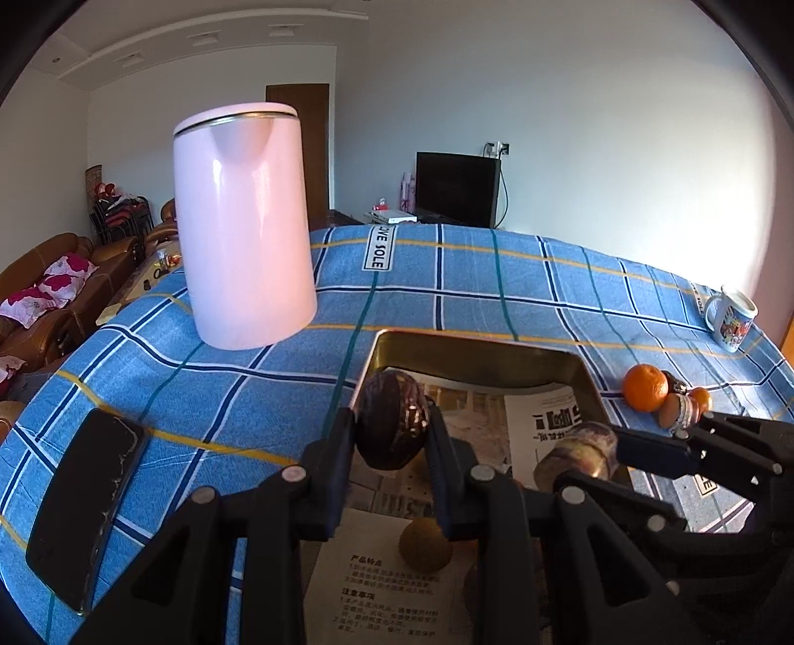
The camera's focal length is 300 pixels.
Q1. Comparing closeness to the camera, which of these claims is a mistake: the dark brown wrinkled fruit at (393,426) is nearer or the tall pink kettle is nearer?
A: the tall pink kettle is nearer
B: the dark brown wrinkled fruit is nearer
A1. A

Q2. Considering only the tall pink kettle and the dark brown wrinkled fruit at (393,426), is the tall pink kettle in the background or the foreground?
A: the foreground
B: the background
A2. B

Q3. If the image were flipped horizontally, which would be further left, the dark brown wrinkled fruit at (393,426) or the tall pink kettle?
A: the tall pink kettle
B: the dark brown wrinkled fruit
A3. B

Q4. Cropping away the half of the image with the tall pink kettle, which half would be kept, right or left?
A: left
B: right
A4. B

